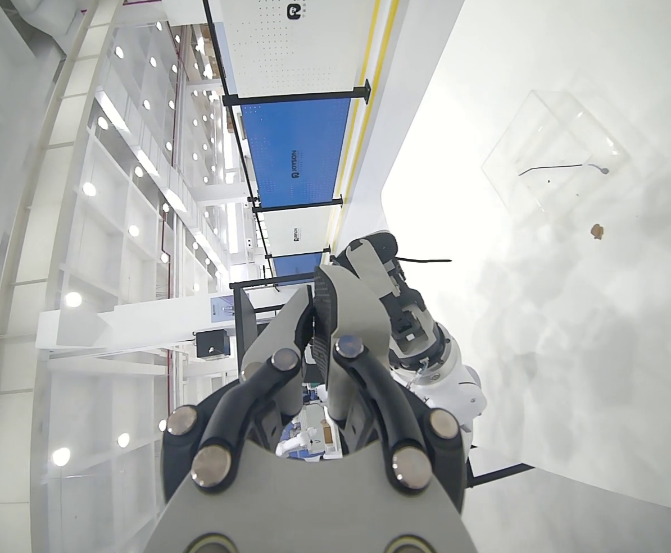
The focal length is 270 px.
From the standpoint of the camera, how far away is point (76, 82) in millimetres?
2802

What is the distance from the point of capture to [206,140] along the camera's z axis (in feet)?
17.07

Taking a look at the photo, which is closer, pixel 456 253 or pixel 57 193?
pixel 456 253

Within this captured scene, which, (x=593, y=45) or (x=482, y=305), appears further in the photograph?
(x=482, y=305)

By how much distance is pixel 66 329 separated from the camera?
2.09 m

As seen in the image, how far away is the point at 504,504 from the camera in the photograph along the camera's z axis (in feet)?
3.79

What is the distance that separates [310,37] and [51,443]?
146.05 inches

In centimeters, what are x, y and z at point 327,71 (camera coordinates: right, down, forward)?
(-4.8, -121.7, 153.6)

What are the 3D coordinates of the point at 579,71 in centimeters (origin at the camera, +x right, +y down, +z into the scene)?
(22.7, -18.9, 22.8)

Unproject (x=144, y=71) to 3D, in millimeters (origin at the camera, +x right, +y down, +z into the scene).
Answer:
(-2999, -3212, 3808)

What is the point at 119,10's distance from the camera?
10.629 feet

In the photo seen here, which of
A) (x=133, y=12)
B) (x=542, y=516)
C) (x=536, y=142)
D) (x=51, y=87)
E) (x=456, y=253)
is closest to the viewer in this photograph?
(x=536, y=142)

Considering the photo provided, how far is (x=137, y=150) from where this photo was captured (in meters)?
3.58

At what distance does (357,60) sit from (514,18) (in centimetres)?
155.5

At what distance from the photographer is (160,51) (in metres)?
4.29

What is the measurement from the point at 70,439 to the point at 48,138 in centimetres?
310.8

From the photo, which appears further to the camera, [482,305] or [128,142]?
[128,142]

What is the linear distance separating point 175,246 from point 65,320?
2.25 m

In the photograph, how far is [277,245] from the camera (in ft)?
11.68

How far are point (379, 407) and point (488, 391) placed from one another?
0.46 meters

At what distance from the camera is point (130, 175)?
12.135 ft

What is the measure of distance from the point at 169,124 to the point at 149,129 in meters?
0.77

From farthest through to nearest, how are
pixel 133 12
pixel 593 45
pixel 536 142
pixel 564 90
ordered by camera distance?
pixel 133 12 > pixel 536 142 > pixel 564 90 > pixel 593 45
